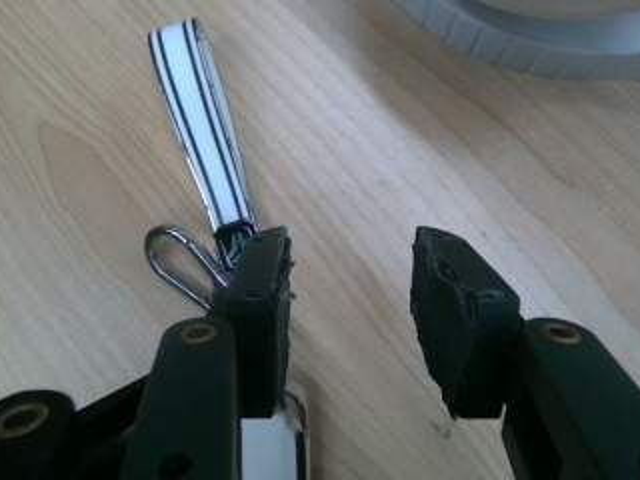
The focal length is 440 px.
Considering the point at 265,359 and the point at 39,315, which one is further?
the point at 39,315

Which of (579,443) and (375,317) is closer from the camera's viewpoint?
(579,443)

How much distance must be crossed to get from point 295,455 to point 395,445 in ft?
0.122

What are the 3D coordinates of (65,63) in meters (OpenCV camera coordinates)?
(-0.099, -0.069, 0.166)

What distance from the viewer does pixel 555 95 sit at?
152mm

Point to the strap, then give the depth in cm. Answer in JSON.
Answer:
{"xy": [205, 131], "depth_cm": 14.2}

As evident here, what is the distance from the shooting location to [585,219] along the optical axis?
0.146 m

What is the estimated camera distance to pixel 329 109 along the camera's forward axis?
0.515ft

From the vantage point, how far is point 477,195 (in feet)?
0.491

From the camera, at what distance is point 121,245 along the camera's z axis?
0.156m

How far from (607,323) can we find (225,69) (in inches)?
6.26

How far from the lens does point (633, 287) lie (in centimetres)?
14.2

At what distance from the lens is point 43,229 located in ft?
0.520

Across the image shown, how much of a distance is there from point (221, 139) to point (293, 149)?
0.027 meters

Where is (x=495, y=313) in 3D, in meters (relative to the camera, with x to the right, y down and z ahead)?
(0.028, 0.012, 0.070)

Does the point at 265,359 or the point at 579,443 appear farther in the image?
the point at 265,359

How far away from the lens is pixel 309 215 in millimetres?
152

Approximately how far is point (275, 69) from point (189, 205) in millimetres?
59
